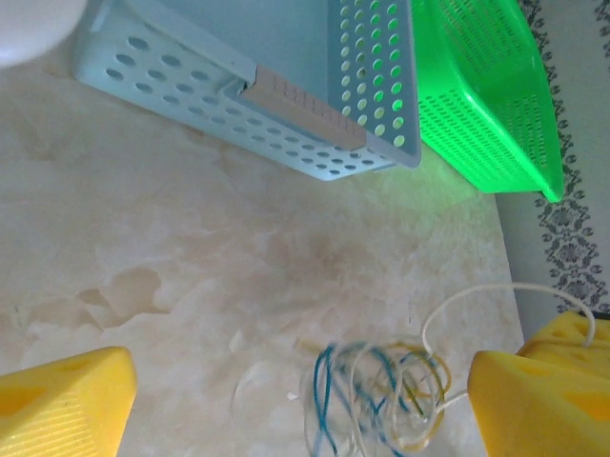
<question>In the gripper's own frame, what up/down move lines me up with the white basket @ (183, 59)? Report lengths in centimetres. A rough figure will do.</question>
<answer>7 cm up.</answer>
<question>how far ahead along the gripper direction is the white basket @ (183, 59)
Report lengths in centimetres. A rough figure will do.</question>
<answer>11 cm.</answer>
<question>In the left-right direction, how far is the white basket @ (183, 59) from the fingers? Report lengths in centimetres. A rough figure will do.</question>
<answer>5 cm left.</answer>
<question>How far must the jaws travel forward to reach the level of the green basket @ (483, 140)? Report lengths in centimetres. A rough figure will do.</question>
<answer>34 cm.</answer>
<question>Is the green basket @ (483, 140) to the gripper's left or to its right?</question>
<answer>Right.</answer>
